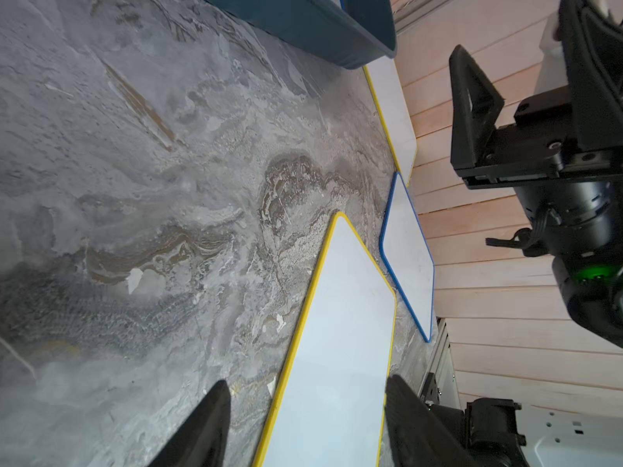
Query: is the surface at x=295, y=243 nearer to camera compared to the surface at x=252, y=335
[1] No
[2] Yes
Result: 1
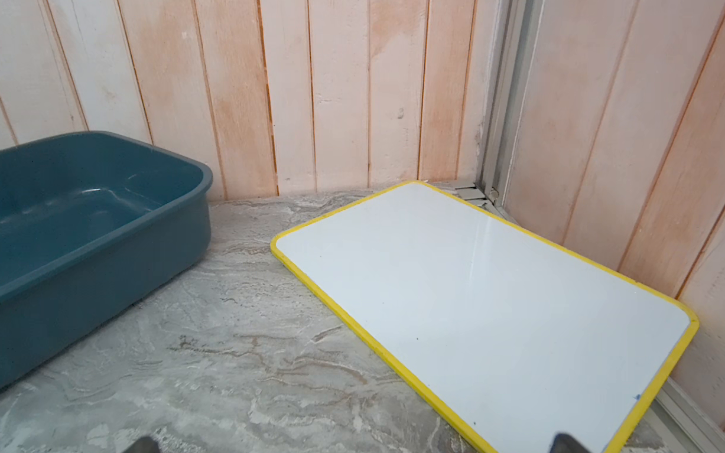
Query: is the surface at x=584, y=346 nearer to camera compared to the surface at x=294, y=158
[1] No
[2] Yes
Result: 2
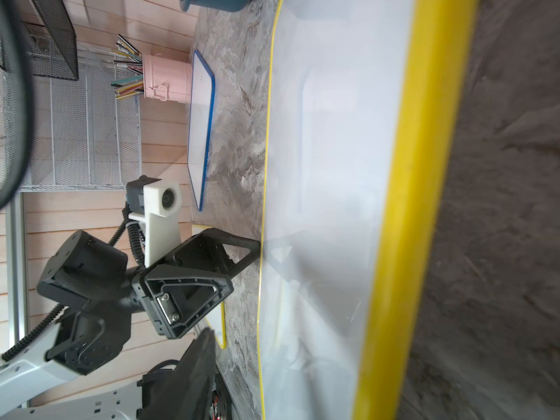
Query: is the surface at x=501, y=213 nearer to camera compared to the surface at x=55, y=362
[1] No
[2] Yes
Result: 2
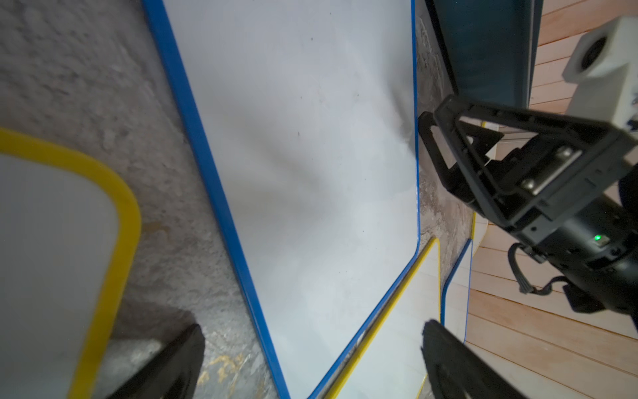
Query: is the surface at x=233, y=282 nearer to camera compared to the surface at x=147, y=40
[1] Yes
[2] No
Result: 2
